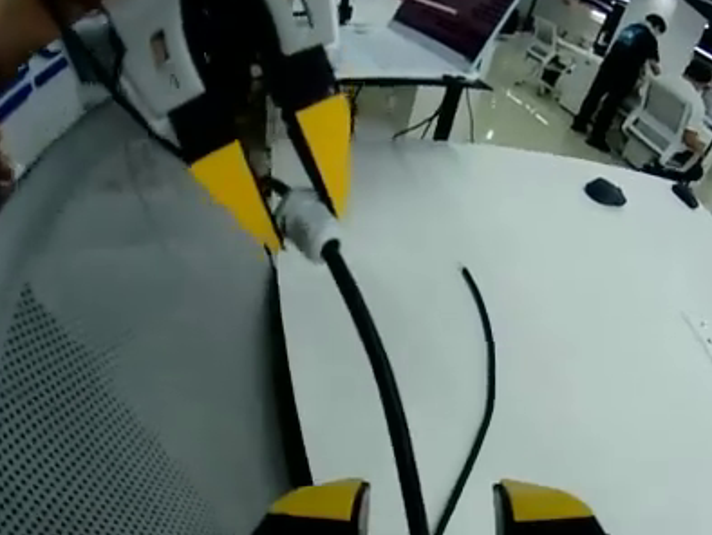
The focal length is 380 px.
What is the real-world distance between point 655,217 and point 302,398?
79.3cm

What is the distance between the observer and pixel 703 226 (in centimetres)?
68.2

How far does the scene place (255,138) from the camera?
208.6 cm

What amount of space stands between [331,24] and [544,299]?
394mm

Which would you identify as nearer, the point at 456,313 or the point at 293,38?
the point at 293,38

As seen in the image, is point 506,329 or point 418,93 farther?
point 418,93

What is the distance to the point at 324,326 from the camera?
360 millimetres

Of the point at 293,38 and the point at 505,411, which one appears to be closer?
the point at 293,38

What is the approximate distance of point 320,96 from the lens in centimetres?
13.6

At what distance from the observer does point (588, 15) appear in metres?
4.270

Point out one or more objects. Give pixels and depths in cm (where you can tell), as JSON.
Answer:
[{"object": "gland", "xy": [300, 221], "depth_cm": 14.4}, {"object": "cable", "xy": [385, 369]}]

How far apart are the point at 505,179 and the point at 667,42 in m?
5.493

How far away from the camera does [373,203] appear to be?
505 mm

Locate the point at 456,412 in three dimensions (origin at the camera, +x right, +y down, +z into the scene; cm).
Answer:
(8.4, 12.6, 30.5)

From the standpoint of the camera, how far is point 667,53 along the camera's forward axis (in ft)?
10.746

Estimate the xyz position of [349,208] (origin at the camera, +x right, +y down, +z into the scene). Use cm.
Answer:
(-1.0, -7.6, 49.2)

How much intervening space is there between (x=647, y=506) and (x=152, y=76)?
0.471m

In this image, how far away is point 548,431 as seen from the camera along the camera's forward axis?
11.54 inches
